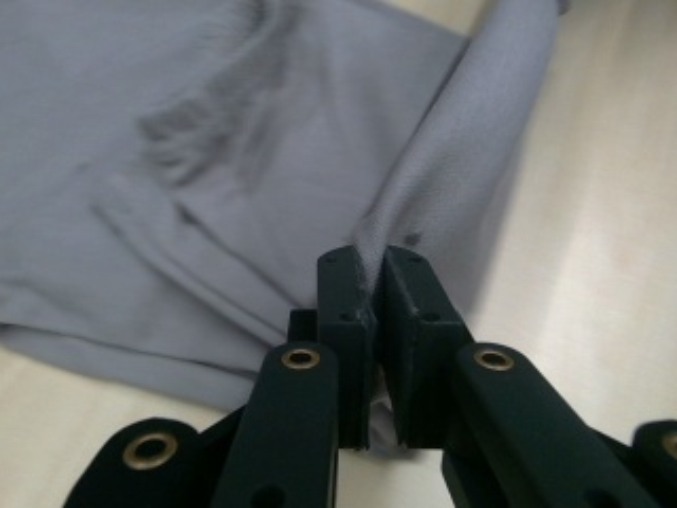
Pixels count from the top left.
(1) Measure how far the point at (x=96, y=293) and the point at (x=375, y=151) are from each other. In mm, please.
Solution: 129
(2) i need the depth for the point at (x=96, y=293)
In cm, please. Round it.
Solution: 18
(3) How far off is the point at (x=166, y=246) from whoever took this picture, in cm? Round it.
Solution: 18
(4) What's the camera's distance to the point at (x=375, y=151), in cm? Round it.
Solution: 20
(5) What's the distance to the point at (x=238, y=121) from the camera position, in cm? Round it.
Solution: 21
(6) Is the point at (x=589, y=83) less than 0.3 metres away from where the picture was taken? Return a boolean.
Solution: true
